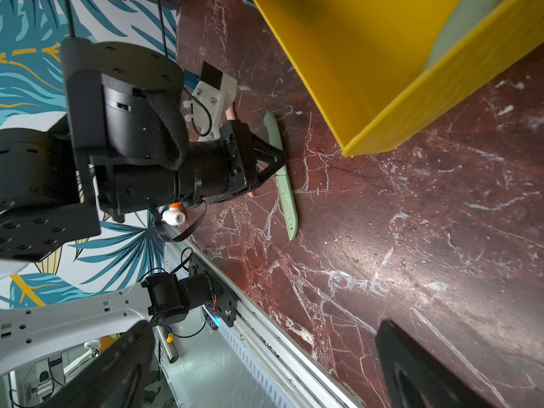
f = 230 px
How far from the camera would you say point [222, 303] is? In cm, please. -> 47.8 cm.
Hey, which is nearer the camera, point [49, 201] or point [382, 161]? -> Point [49, 201] sits closer.
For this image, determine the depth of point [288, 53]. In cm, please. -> Maybe 12.9 cm.
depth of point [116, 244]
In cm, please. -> Point [116, 244] sits about 65.3 cm away.
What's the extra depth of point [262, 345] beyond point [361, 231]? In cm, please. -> Close to 14.8 cm.
